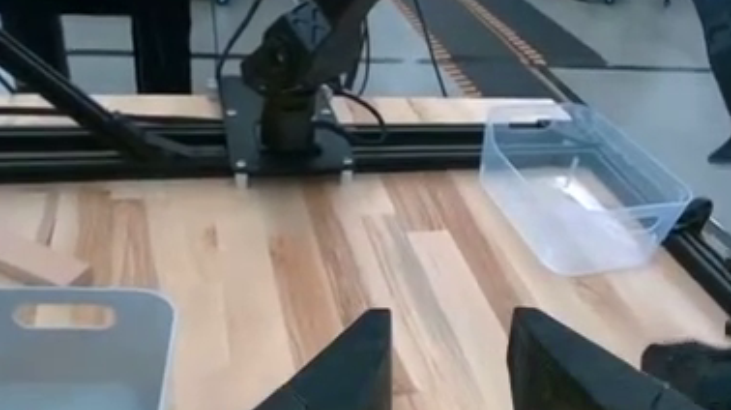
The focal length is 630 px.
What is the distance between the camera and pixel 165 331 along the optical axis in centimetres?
39.6

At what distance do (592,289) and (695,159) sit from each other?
8.306ft

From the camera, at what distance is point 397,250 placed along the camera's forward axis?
57.9cm

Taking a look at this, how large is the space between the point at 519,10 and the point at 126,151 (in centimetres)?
403.7

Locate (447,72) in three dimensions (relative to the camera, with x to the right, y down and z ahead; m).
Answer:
(0.420, -0.669, 3.185)

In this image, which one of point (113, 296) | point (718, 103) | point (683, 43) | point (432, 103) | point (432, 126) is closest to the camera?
point (113, 296)

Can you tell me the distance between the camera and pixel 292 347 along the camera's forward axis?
46.8 centimetres

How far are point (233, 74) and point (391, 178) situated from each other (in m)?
0.252

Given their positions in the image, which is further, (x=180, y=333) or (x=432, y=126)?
(x=432, y=126)

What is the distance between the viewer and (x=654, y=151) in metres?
2.744

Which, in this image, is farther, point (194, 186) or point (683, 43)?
point (683, 43)

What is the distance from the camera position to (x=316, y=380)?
75 millimetres

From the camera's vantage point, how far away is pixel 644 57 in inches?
149.17

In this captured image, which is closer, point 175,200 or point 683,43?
point 175,200

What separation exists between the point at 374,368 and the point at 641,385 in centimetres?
3.3

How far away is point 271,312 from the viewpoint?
495mm

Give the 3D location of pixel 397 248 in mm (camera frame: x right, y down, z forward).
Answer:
(30, 41, 581)

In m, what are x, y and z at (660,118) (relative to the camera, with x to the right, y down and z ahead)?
(1.467, -0.427, 3.054)

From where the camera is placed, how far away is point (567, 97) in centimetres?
310.9

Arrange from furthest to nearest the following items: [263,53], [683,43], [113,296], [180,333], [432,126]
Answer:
[683,43] > [432,126] > [263,53] > [180,333] > [113,296]

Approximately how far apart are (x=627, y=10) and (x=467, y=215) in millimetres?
4539

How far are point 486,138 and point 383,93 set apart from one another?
2277 millimetres

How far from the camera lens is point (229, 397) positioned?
0.424 metres
